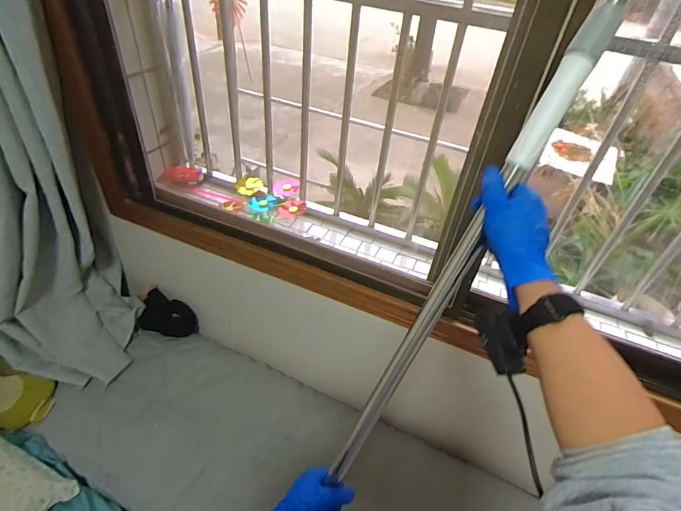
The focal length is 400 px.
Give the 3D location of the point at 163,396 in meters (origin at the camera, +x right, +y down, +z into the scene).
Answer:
(-0.578, 0.461, 1.314)

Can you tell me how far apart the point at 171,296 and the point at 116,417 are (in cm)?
44.5

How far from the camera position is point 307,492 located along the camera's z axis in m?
0.551

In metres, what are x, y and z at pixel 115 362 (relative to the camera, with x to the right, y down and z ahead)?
(-0.763, 0.362, 1.367)

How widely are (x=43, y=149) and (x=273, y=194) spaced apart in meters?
0.625

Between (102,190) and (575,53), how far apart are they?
1286mm

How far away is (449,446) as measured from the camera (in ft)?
4.129

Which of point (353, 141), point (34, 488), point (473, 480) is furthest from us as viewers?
point (353, 141)

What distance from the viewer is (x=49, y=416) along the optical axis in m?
1.229

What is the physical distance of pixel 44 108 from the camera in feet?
3.213

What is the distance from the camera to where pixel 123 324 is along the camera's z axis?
1.426 meters

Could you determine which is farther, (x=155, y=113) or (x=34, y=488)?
(x=155, y=113)

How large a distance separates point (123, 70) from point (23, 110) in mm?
244

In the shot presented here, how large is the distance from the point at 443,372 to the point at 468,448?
0.247 m

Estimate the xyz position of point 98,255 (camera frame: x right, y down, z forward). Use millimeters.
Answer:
(-825, 2, 1374)

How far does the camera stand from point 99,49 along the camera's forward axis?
985mm

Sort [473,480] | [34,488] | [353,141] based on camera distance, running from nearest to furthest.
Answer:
[34,488] < [473,480] < [353,141]

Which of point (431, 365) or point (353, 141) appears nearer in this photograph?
point (431, 365)

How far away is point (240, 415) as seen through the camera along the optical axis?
4.246 ft

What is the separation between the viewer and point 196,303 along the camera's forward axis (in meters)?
1.592

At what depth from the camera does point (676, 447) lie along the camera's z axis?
302 millimetres

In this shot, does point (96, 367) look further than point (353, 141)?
No

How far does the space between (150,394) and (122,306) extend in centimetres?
37.2
